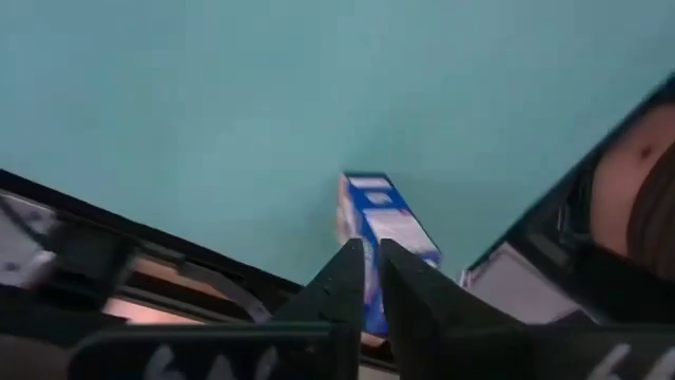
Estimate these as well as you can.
Comparing how far point x=95, y=327 and the loose blue box @ x=392, y=211 are from the camera, the nearer is point x=95, y=327.
Straight-line distance, point x=226, y=291 to the loose blue box @ x=392, y=211: 17.0 centimeters.
Weighing point x=65, y=270 against point x=531, y=335 for camera distance, the nearer is point x=531, y=335.
Point x=39, y=173 appears at a camera distance of 23.3 centimeters.
Point x=65, y=270 and point x=475, y=72 sit about 33.7 centimeters from each other.
